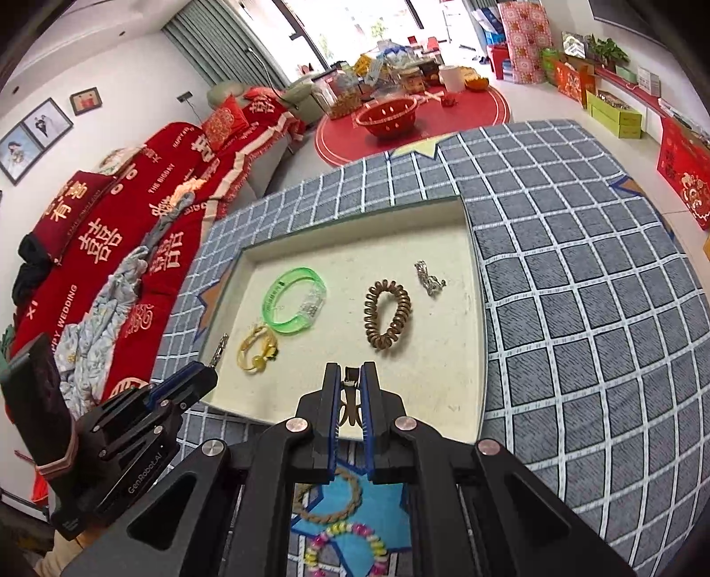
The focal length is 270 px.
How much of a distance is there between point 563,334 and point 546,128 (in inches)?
12.91

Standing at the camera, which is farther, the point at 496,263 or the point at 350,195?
the point at 350,195

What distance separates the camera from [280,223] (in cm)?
40.3

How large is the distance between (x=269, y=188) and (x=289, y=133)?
0.559 meters

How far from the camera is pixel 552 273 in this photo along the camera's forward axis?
0.181 metres

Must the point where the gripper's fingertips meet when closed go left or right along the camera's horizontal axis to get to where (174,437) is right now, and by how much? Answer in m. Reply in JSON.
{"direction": "left", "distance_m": 0.106}

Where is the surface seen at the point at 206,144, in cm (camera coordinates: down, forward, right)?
(-127.2, 170.4, -112.9)

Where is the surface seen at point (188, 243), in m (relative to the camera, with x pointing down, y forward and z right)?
(-0.249, 0.976, -0.657)

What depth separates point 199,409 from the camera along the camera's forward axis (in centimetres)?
28.7

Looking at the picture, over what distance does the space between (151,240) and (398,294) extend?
138.3 centimetres

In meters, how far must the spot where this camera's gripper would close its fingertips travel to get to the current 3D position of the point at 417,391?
0.084

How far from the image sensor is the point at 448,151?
319mm

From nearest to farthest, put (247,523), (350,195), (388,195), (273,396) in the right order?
(247,523)
(273,396)
(388,195)
(350,195)

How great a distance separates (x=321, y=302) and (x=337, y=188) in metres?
0.204

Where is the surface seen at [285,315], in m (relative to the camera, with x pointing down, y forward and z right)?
(0.013, 0.291, -0.067)

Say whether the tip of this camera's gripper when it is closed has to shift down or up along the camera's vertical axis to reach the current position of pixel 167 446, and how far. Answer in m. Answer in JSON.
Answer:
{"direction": "down", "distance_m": 0.047}

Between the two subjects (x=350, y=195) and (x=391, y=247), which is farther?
(x=350, y=195)

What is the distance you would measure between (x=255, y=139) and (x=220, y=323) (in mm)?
1635

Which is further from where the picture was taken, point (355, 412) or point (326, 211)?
point (326, 211)

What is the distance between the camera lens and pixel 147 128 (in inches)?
58.96

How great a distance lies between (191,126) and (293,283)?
92.91 inches

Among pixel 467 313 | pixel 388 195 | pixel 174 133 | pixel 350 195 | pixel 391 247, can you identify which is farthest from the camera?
pixel 174 133

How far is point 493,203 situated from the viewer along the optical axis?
0.244 m

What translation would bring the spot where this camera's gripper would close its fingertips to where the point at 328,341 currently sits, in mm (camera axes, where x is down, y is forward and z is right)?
(-2, 118, -19)

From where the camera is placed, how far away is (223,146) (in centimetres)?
168.3

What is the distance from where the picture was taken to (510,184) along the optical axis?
24.5cm

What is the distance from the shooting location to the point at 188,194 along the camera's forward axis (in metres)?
1.167
